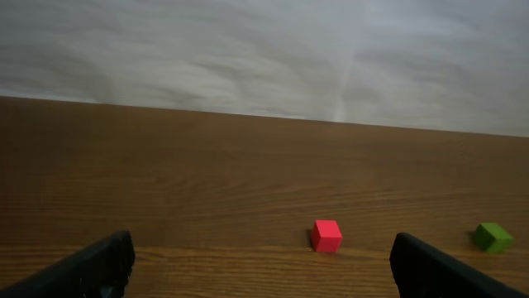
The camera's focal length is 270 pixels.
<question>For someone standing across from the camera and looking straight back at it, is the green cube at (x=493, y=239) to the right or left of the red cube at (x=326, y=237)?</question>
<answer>left</answer>
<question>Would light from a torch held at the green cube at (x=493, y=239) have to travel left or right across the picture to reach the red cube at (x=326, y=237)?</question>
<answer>left</answer>
